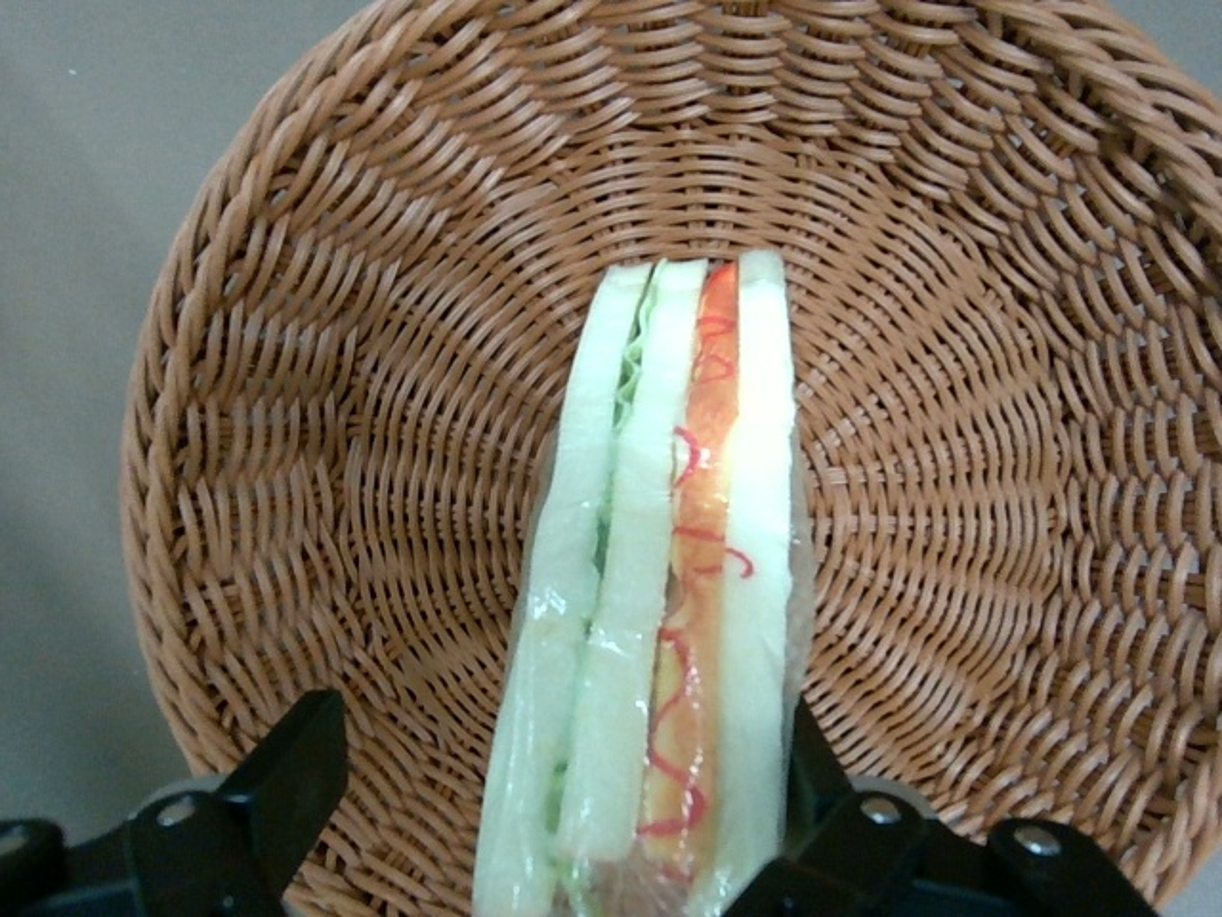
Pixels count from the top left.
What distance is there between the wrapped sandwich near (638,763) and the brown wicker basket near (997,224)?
Approx. 17.0 cm.
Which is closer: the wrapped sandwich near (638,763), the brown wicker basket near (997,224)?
The wrapped sandwich.
